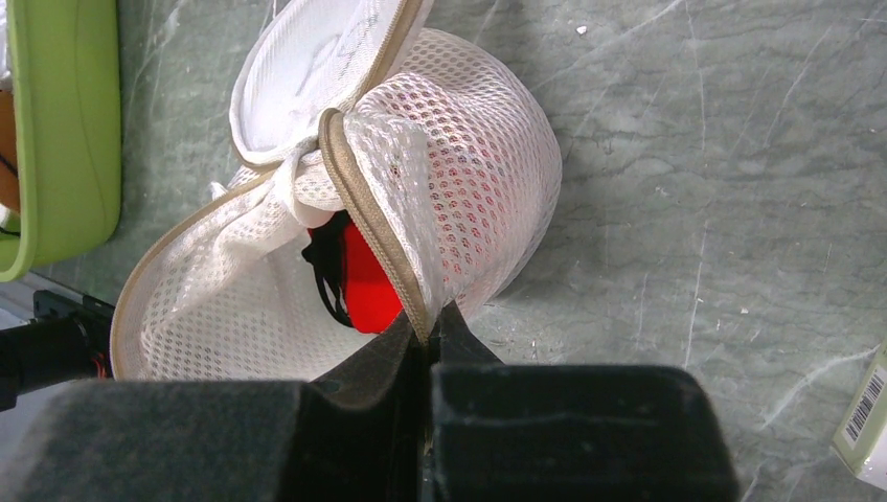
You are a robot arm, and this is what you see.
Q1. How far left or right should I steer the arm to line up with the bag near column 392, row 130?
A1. left: 0.4 inches

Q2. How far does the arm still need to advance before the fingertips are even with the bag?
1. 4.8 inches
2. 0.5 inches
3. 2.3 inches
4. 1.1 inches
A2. 4.

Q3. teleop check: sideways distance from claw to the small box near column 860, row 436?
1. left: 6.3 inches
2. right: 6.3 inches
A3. 2.

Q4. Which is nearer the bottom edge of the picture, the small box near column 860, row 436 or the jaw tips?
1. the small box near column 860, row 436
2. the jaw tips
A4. 1.

